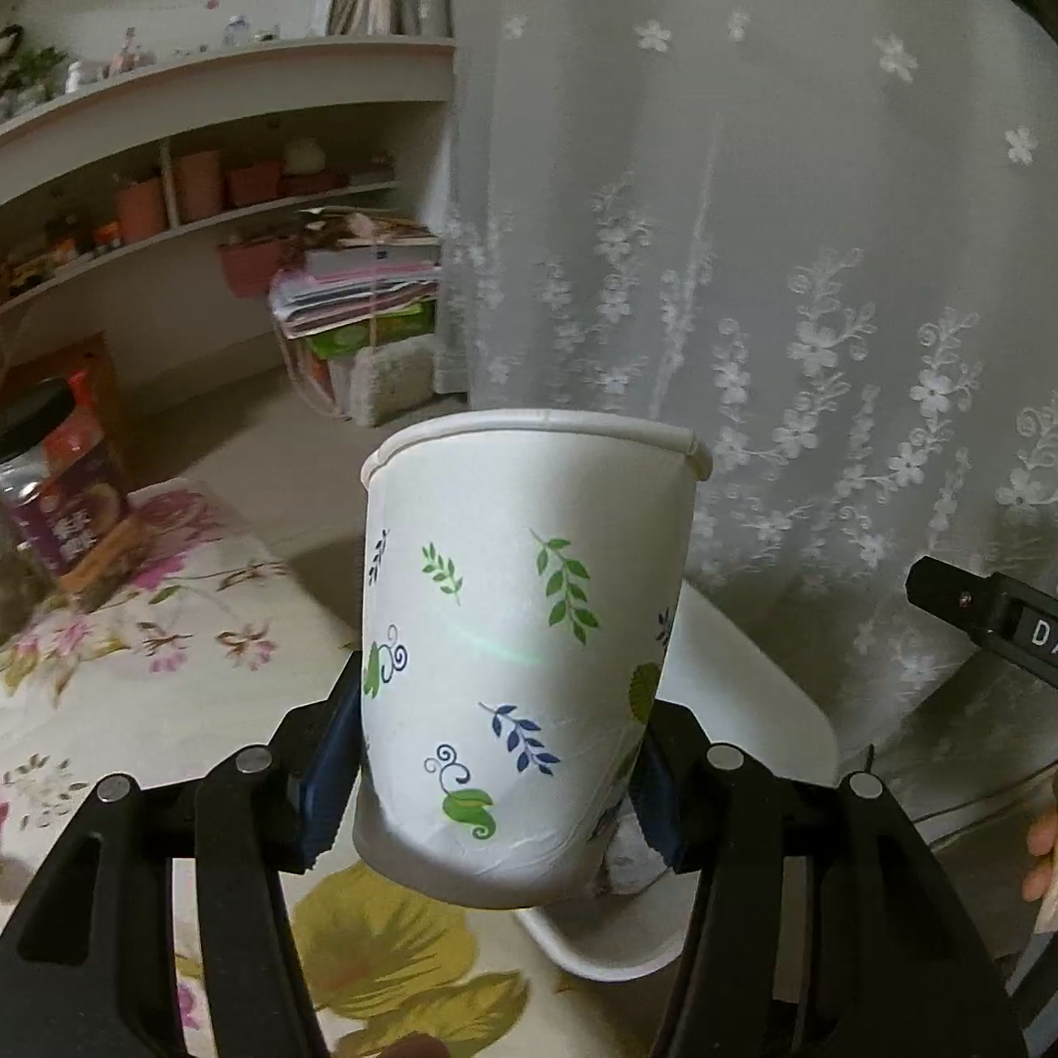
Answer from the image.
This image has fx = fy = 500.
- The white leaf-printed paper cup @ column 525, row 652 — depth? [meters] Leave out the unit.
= 0.073
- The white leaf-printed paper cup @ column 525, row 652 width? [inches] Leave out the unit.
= 2.1
